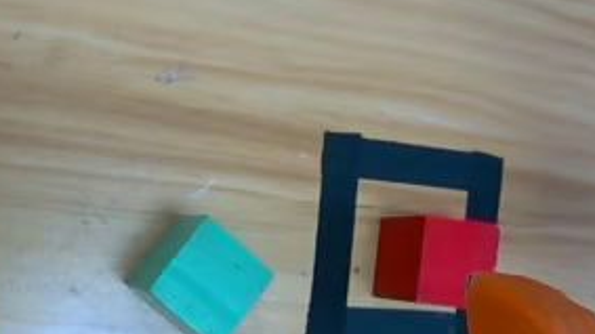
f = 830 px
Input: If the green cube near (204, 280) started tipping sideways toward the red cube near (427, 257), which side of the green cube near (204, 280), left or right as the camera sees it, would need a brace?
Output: right
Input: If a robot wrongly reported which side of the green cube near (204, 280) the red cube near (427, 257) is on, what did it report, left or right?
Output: left
